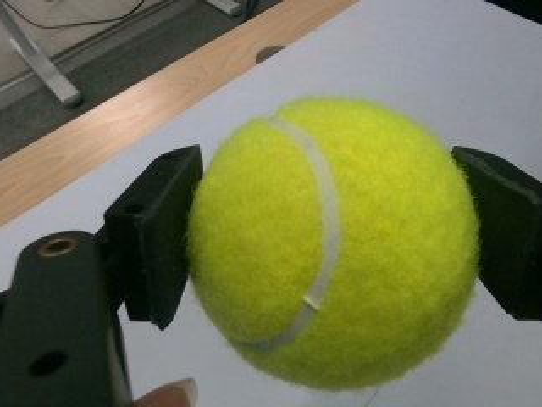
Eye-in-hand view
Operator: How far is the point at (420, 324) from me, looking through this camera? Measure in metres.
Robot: approximately 0.073 metres
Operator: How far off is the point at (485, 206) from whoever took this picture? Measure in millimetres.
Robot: approximately 88 millimetres
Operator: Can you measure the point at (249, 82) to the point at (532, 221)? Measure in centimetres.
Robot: approximately 36.3 centimetres
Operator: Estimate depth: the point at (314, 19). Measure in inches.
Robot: approximately 19.3 inches
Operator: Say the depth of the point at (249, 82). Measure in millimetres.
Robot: approximately 401 millimetres
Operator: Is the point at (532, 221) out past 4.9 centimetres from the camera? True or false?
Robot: true
